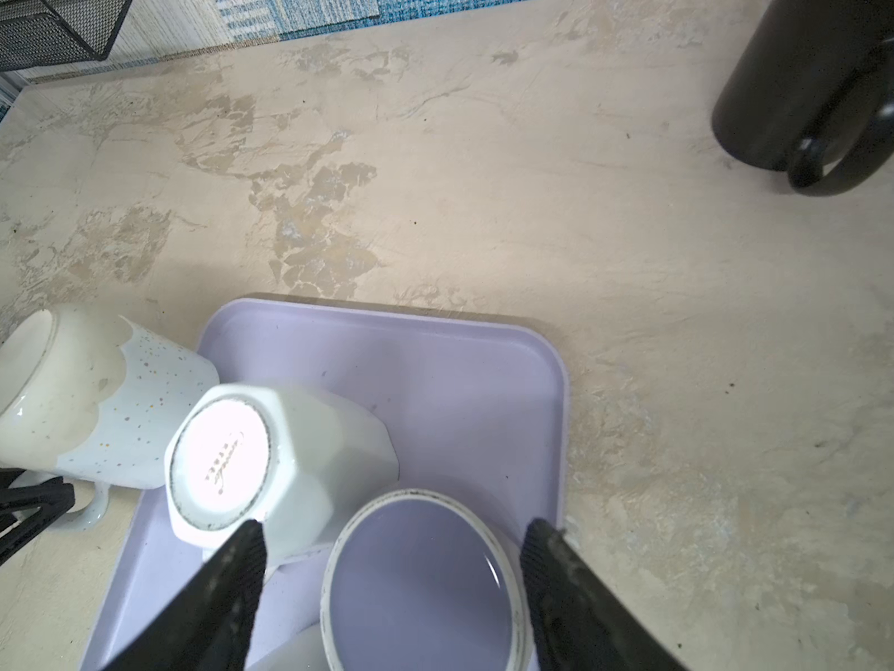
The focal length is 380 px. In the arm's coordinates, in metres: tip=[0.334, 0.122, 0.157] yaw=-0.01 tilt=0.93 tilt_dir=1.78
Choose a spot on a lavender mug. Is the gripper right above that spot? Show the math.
Lavender mug: pixel (421, 586)
Going straight down, the gripper lands at: (429, 536)
Offset right in the image ≈ -0.004 m
Offset up in the image ≈ -0.015 m
Image right, in the arm's axes = (cos(yaw), sin(yaw)) = (cos(-0.01), sin(-0.01)) = (1.000, -0.010)
Image up, in the arm's axes = (-sin(yaw), cos(yaw)) = (0.010, 1.000)
Move = offset right · image right + offset up · image up = -0.004 · (1.000, -0.010) + (-0.015) · (0.010, 1.000) = (-0.004, -0.015) m
Goal = tip + move = (0.334, 0.122) + (-0.004, -0.015) = (0.330, 0.107) m
Distance to move = √((-0.004)² + (-0.015)²) = 0.016 m
Lined up (within 0.02 m)? 0.016 < 0.02, so yes
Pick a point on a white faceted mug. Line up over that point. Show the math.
White faceted mug: pixel (270, 459)
Going straight down, the gripper lands at: (429, 536)
Offset right in the image ≈ -0.053 m
Offset up in the image ≈ 0.025 m
Image right, in the arm's axes = (cos(yaw), sin(yaw)) = (cos(-0.01), sin(-0.01)) = (1.000, -0.010)
Image up, in the arm's axes = (-sin(yaw), cos(yaw)) = (0.010, 1.000)
Move = offset right · image right + offset up · image up = -0.053 · (1.000, -0.010) + 0.025 · (0.010, 1.000) = (-0.053, 0.026) m
Goal = tip + move = (0.334, 0.122) + (-0.053, 0.026) = (0.281, 0.148) m
Distance to move = √((-0.053)² + 0.026²) = 0.059 m
Lined up already (within 0.02 m)? 0.059 ≥ 0.02, so no
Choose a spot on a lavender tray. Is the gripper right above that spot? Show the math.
Lavender tray: pixel (443, 372)
Going straight down, the gripper lands at: (429, 536)
Offset right in the image ≈ -0.002 m
Offset up in the image ≈ 0.087 m
Image right, in the arm's axes = (cos(yaw), sin(yaw)) = (cos(-0.01), sin(-0.01)) = (1.000, -0.010)
Image up, in the arm's axes = (-sin(yaw), cos(yaw)) = (0.010, 1.000)
Move = offset right · image right + offset up · image up = -0.002 · (1.000, -0.010) + 0.087 · (0.010, 1.000) = (-0.001, 0.087) m
Goal = tip + move = (0.334, 0.122) + (-0.001, 0.087) = (0.333, 0.209) m
Distance to move = √((-0.001)² + 0.087²) = 0.087 m
Lined up (within 0.02 m)? 0.087 ≥ 0.02, so no
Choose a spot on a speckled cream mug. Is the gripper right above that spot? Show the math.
Speckled cream mug: pixel (96, 407)
Going straight down, the gripper lands at: (429, 536)
Offset right in the image ≈ -0.176 m
Offset up in the image ≈ 0.057 m
Image right, in the arm's axes = (cos(yaw), sin(yaw)) = (cos(-0.01), sin(-0.01)) = (1.000, -0.010)
Image up, in the arm's axes = (-sin(yaw), cos(yaw)) = (0.010, 1.000)
Move = offset right · image right + offset up · image up = -0.176 · (1.000, -0.010) + 0.057 · (0.010, 1.000) = (-0.175, 0.059) m
Goal = tip + move = (0.334, 0.122) + (-0.175, 0.059) = (0.159, 0.181) m
Distance to move = √((-0.175)² + 0.059²) = 0.185 m
Lined up (within 0.02 m)? 0.185 ≥ 0.02, so no
